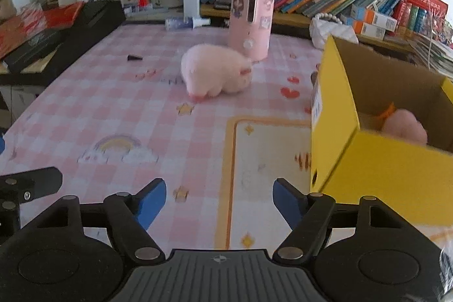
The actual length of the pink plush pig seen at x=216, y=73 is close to 11.0 cm.
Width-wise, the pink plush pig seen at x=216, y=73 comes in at 7.1 cm.
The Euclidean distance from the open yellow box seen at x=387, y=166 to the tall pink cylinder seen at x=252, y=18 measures 33.8 cm.
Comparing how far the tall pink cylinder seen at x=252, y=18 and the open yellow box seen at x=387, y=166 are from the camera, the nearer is the open yellow box.
